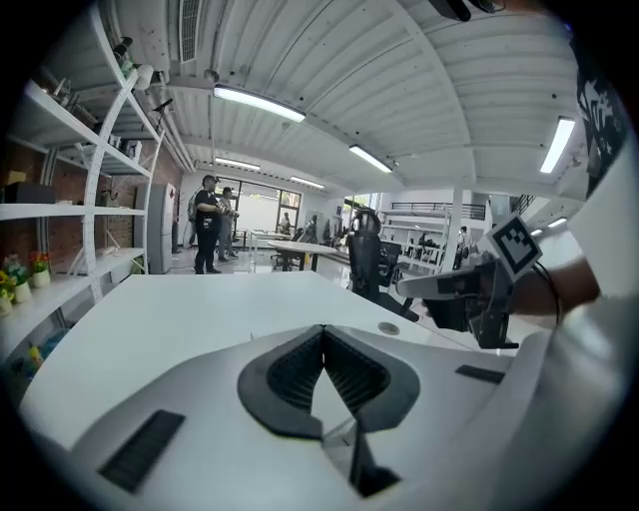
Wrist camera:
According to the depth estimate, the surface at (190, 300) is 0.32m from the camera.
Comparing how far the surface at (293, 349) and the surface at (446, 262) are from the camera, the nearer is the surface at (293, 349).
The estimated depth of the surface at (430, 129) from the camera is 1.69m.
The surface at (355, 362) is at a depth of 0.08m.
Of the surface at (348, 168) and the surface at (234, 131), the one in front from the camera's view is the surface at (234, 131).
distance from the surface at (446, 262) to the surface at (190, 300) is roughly 4.37m
